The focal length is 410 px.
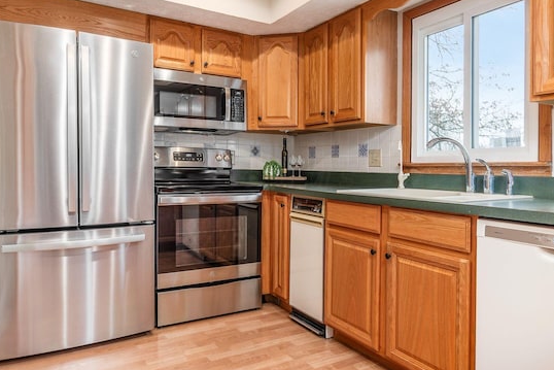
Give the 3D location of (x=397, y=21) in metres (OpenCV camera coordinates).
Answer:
(0.81, -1.09, 2.67)

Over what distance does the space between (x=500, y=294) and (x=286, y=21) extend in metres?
2.24

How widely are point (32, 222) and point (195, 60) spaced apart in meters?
1.53

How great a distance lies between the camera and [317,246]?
8.23 ft

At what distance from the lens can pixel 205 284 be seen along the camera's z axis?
2777 millimetres

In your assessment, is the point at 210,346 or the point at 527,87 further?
the point at 210,346

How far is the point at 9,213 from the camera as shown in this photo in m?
2.16

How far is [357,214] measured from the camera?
7.11ft

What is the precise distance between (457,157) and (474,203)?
2.75 ft

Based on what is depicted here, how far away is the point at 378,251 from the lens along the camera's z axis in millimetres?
2043

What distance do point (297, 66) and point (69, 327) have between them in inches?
90.9

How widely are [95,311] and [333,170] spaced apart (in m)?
1.94

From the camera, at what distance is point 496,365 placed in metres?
1.50

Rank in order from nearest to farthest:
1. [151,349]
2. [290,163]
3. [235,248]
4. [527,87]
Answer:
1. [527,87]
2. [151,349]
3. [235,248]
4. [290,163]

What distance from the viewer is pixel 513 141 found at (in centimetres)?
206

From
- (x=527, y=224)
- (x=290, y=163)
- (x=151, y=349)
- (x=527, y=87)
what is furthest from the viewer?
(x=290, y=163)

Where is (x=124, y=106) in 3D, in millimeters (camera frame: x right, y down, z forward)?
(-891, -457, 2403)

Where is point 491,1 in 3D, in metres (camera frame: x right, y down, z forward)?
(1.14, -0.97, 2.11)

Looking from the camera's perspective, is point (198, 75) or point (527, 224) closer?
point (527, 224)

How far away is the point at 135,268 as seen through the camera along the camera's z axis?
8.14ft

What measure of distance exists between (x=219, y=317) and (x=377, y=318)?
47.7 inches

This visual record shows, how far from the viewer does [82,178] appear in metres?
2.30

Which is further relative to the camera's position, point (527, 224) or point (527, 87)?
point (527, 87)
